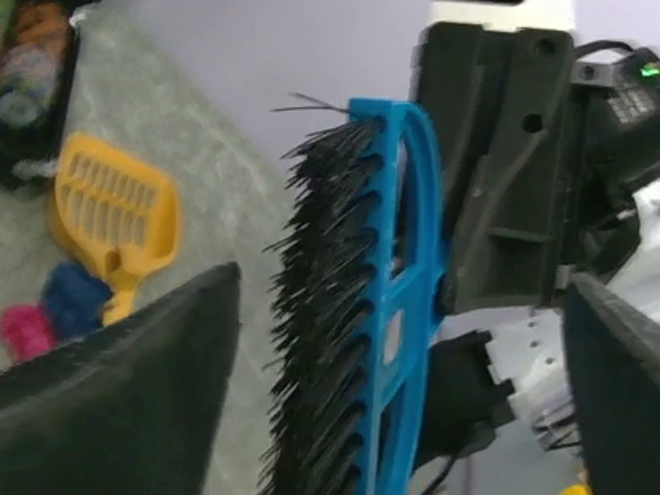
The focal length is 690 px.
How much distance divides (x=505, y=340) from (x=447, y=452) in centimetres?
10.4

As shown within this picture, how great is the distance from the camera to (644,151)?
316 millimetres

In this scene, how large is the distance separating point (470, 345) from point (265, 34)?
0.435 m

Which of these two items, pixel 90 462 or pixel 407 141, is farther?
pixel 407 141

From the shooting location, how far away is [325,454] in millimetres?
113

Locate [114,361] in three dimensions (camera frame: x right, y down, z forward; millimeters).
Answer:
(-29, 16, 102)

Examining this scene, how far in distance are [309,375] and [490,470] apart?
71.6 centimetres

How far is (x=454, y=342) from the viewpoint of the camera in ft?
1.870

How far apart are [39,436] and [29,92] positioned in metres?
0.503

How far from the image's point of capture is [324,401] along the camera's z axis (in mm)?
112

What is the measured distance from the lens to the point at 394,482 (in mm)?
148

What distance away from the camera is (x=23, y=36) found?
56.9 cm

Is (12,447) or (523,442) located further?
(523,442)

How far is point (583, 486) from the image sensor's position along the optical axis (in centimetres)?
85.4

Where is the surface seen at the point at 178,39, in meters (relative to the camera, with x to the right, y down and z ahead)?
(-0.171, -0.241, 0.814)

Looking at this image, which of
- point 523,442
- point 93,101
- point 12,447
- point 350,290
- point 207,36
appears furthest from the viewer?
point 523,442

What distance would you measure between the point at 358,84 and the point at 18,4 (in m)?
0.346

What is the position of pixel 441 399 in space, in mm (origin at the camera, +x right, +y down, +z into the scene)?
(92, 122, 558)

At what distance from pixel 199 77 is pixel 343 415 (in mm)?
763

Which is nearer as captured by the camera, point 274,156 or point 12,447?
point 12,447

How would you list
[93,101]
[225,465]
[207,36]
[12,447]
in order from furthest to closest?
[207,36] > [93,101] > [225,465] > [12,447]

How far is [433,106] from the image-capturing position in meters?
0.242

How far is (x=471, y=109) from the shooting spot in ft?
0.777
